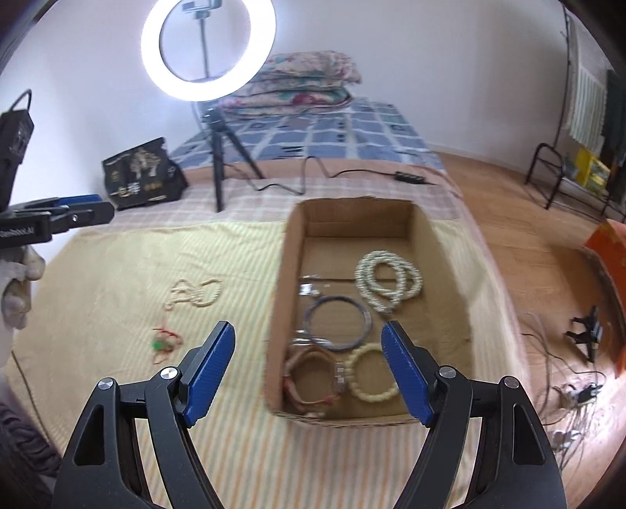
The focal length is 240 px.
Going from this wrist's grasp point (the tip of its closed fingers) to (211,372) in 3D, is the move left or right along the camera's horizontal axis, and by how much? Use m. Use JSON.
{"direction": "left", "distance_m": 0.039}

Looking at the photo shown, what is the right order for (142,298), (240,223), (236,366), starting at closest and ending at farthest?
(236,366)
(142,298)
(240,223)

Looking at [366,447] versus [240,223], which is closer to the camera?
[366,447]

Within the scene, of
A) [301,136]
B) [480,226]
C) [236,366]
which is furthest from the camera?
[480,226]

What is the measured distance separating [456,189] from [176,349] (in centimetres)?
62.8

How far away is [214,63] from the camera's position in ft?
0.91

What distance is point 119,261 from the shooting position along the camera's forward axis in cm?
35.3

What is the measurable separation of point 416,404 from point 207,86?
47.3cm

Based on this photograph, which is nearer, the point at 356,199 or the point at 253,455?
the point at 253,455

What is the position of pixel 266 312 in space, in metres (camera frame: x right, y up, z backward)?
(-0.048, -0.060, -0.273)

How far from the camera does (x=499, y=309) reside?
238 mm

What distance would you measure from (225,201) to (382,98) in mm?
1372

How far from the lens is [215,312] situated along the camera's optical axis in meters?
0.28

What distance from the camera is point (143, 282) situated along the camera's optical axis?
1.036 feet

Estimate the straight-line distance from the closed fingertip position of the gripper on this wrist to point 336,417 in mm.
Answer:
124

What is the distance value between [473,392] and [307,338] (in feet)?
0.64

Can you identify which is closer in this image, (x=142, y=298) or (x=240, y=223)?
(x=142, y=298)

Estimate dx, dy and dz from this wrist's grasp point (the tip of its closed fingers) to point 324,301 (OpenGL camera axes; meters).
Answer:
(0.018, -0.010, -0.145)

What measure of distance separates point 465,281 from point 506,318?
0.264 feet

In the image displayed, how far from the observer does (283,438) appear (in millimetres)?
177

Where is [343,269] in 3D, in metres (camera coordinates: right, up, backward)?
(0.045, -0.012, -0.301)

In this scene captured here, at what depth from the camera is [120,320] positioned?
0.27 meters

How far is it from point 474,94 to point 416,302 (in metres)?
1.69

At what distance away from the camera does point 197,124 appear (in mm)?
980

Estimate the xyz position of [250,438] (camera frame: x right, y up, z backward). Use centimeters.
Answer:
(-5.4, -16.7, -17.6)

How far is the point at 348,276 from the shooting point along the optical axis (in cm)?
29.4

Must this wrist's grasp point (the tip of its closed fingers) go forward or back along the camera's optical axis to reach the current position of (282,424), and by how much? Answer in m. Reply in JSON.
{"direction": "forward", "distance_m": 0.058}
